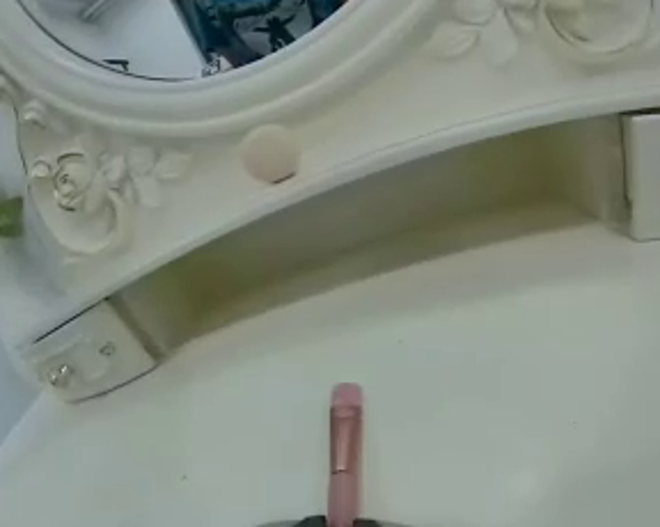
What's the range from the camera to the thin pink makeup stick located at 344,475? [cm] 11.2
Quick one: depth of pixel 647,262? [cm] 15.8
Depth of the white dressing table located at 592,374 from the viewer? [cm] 11.4
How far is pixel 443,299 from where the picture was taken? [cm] 20.5
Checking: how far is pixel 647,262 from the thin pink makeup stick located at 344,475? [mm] 200
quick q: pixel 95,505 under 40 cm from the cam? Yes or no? Yes.
